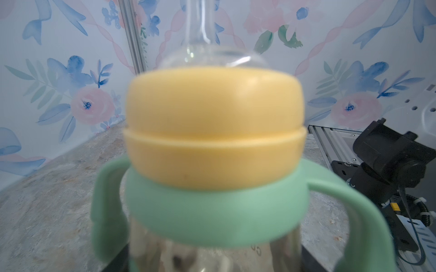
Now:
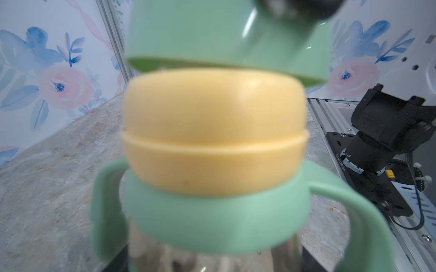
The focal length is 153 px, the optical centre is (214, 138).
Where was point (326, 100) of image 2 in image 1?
[331, 128]
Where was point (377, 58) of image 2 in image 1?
[378, 94]
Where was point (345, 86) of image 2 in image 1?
[349, 117]
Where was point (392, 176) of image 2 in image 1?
[398, 209]
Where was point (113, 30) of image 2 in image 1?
[138, 57]
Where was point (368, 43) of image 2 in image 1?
[369, 80]
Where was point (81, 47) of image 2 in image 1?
[109, 71]
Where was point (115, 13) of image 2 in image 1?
[141, 44]
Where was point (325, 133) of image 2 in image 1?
[331, 162]
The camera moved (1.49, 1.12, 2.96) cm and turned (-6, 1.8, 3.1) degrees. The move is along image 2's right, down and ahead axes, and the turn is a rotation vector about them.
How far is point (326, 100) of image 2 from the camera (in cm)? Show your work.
In image 1: (331, 128)
Lens distortion: small
Without the rotation = (331, 128) rotated by (6, -1.8, -3.1) degrees = (324, 106)
Shift in y = 106 - 100 = 6 px, too small to triangulate
Depth ≈ 53.0 cm
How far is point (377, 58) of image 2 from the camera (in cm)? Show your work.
In image 1: (378, 94)
Lens distortion: small, but non-square pixels can throw off triangulation
Depth ≈ 43.7 cm
